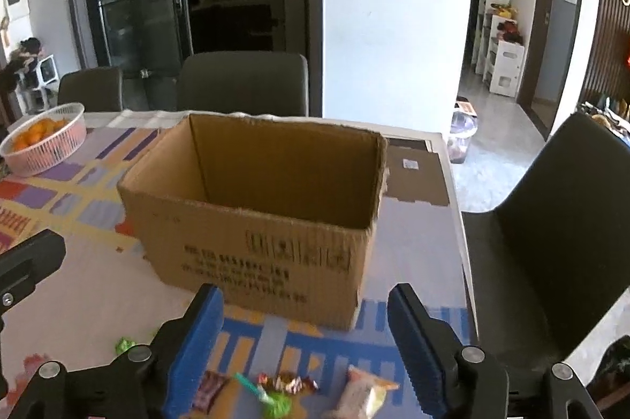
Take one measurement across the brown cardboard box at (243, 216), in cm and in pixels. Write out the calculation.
True span ≈ 19.7 cm
Edges: (226, 300), (264, 119)
Span in pixels = sqrt((264 - 226)^2 + (300 - 119)^2) = 185 px
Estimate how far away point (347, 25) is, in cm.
120.7
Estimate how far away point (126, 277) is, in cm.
36.6
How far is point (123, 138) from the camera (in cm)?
66.5
